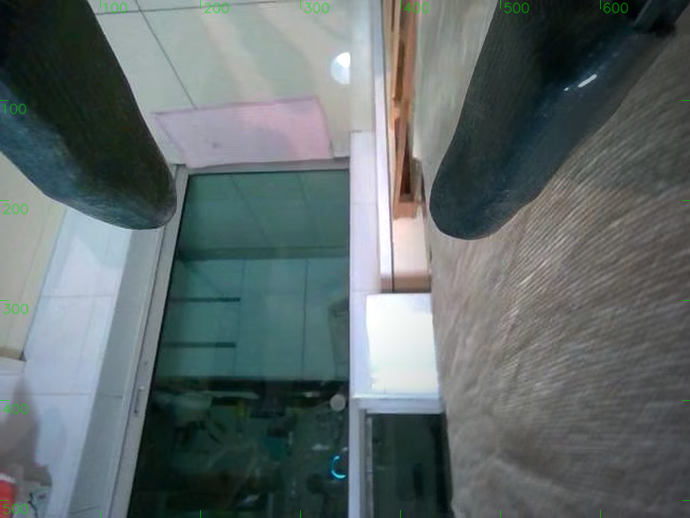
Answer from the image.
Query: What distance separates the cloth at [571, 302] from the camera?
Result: 4.8 inches
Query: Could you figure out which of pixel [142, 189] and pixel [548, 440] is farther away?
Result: Pixel [548, 440]
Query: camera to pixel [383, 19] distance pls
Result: 33.6 inches
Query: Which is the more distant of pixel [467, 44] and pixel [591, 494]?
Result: Pixel [467, 44]
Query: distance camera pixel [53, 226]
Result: 49.1 inches
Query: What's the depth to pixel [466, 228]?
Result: 3.7 inches
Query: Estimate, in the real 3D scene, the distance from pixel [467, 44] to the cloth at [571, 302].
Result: 5.7 inches
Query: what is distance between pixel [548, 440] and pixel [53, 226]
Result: 55.9 inches
